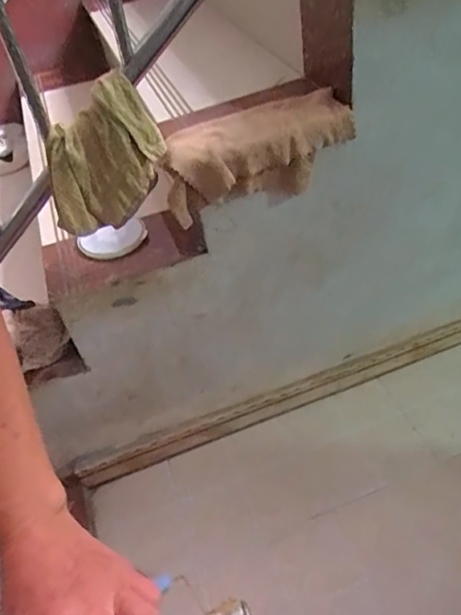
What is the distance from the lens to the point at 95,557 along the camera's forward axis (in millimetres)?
342

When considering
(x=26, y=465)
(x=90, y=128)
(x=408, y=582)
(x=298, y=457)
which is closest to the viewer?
(x=26, y=465)

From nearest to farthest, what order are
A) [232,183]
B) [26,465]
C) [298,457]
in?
[26,465]
[232,183]
[298,457]

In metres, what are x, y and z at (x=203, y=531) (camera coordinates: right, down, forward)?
(-0.058, 0.484, 1.024)

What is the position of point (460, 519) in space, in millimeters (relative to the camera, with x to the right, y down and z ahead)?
(490, 452, 1011)

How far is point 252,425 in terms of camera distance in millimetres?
1162

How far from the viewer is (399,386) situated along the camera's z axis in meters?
1.53

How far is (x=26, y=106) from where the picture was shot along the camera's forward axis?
1.13 metres

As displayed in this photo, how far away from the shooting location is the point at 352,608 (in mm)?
922

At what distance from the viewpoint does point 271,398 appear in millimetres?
1149

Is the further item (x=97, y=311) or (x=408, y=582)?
(x=408, y=582)

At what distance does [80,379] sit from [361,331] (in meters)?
0.69

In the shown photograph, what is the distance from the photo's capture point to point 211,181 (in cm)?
66.2

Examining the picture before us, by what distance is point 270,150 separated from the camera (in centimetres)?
67.9

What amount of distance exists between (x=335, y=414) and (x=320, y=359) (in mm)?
145

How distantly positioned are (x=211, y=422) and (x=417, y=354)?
0.61 meters

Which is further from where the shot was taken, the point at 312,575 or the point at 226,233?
the point at 312,575

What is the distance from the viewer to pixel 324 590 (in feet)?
3.11

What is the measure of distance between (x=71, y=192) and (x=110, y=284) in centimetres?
18.3

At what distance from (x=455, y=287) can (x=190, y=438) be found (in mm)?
859

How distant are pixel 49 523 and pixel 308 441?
2.850 feet

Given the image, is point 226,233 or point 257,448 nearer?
point 226,233

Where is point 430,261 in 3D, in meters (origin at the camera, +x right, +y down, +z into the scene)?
(0.530, -0.122, 1.255)
